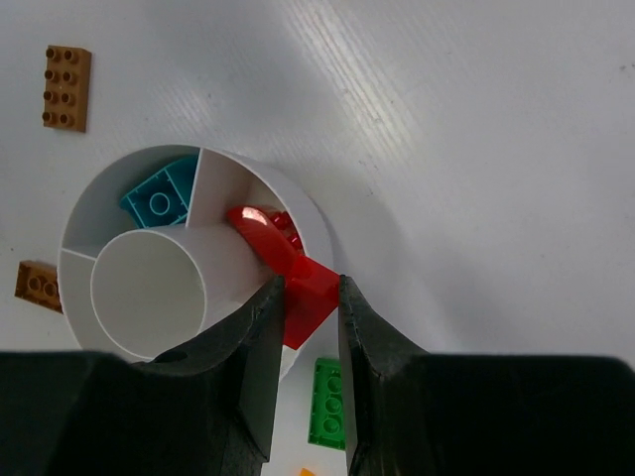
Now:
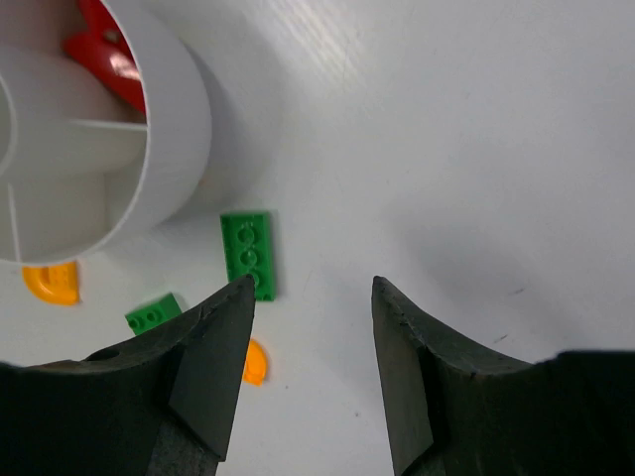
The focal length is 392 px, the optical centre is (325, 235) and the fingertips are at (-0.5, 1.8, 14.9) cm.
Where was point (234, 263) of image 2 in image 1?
[318, 407]
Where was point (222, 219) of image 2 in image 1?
[317, 366]
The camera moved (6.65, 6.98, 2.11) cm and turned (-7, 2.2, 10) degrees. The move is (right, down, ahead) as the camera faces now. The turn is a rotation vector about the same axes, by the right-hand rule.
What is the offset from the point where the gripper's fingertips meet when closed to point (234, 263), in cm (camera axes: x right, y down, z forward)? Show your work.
Same point in image 1: (318, 407)
Lens distortion: small
Corrected for the turn = (318, 407) rotated by (7, -2.2, -10) degrees = (328, 353)
Shift in x = 328 - 234 = 94 px
Pixels from centre = 328 - 325 = 3 px
Depth = (focal length * move right - pixels from centre * move ahead) / shift = (392 * 6.65 - 3 * 2.11) / 94 = (2606.8 - 6.33) / 94 = 2600.47 / 94 = 27.7 cm
Right of the camera = (x - centre x) * depth / focal length = (234 - 325) * 27.7 / 392 = -6.4 cm
Down from the camera = (y - centre y) * depth / focal length = (263 - 235) * 27.7 / 392 = 2.0 cm
From the fingertips = (right, down, depth) - fingertips = (-6.4, 2.0, 27.7) - (-0.5, 1.8, 14.9) = (-5.9, 0.2, 12.8) cm
Would closing now pinch that exact spot? no
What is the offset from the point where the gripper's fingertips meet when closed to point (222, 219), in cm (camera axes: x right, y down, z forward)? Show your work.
Same point in image 1: (317, 366)
Lens distortion: small
Corrected for the turn = (317, 366) rotated by (7, -2.2, -10) degrees = (321, 316)
Shift in x = 321 - 222 = 99 px
Pixels from centre = 321 - 325 = -4 px
Depth = (focal length * move right - pixels from centre * move ahead) / shift = (392 * 6.65 - (-4) * 2.11) / 99 = (2606.8 - (-8.44)) / 99 = 2615.24 / 99 = 26.4 cm
Right of the camera = (x - centre x) * depth / focal length = (222 - 325) * 26.4 / 392 = -6.9 cm
Down from the camera = (y - centre y) * depth / focal length = (219 - 235) * 26.4 / 392 = -1.1 cm
From the fingertips = (right, down, depth) - fingertips = (-6.9, -1.1, 26.4) - (-0.5, 1.8, 14.9) = (-6.4, -2.9, 11.5) cm
Would closing now pinch that exact spot? no
